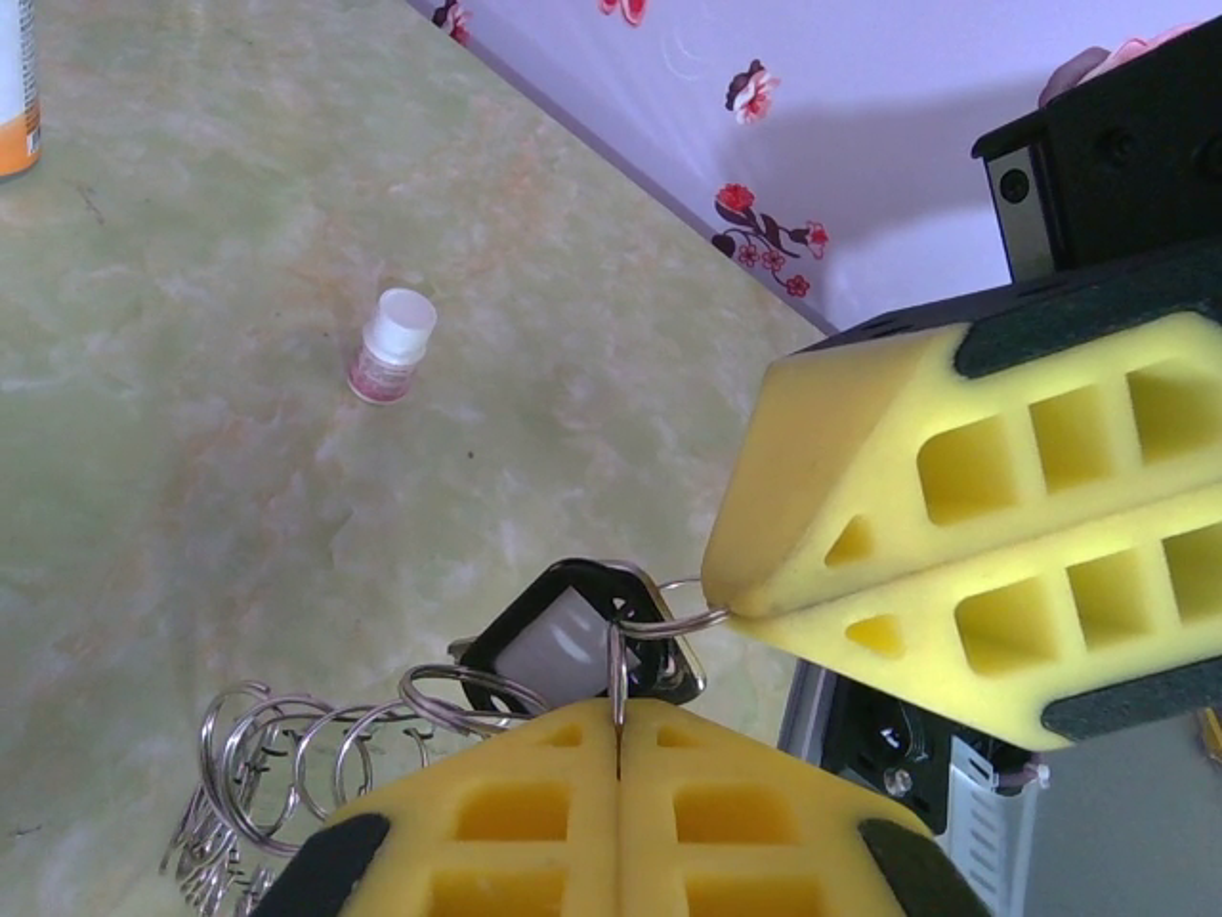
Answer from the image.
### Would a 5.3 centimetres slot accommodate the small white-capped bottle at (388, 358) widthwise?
yes

